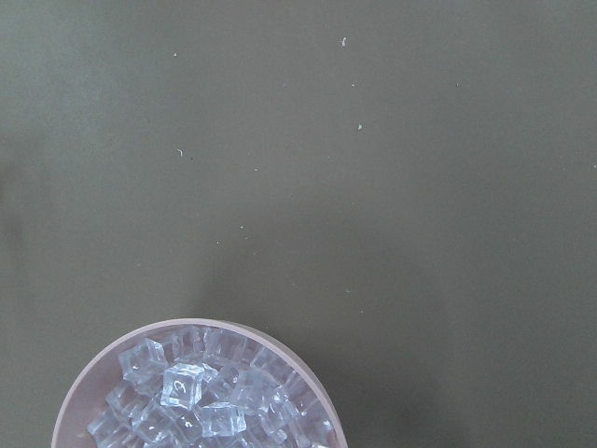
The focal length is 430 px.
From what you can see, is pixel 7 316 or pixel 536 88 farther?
pixel 7 316

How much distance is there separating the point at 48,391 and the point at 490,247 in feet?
1.317

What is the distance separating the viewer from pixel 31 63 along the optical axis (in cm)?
40.4

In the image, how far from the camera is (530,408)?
12.74 inches

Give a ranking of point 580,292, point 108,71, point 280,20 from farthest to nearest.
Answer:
point 108,71
point 280,20
point 580,292

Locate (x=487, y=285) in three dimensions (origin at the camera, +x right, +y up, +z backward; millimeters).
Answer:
(144, -45, -331)

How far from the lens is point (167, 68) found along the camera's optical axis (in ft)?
1.249

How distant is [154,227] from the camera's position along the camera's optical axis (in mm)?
378

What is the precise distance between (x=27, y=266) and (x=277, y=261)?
0.773ft

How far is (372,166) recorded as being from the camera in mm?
349

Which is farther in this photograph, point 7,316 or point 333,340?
point 7,316

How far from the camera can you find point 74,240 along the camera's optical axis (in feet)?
1.283

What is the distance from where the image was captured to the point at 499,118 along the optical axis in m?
0.334

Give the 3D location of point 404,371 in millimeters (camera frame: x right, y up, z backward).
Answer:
(83, -114, -340)

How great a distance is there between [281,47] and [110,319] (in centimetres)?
27.8

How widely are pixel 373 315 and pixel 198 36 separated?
0.279 meters

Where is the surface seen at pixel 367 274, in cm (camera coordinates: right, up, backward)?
(5.4, -3.9, -34.7)

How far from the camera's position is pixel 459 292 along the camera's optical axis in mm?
335

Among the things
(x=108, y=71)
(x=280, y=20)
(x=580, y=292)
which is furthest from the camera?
(x=108, y=71)

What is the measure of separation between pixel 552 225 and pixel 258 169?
0.232 metres

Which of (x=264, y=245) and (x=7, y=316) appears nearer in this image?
(x=264, y=245)

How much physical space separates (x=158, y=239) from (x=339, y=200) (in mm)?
160

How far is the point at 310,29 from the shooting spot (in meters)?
0.360
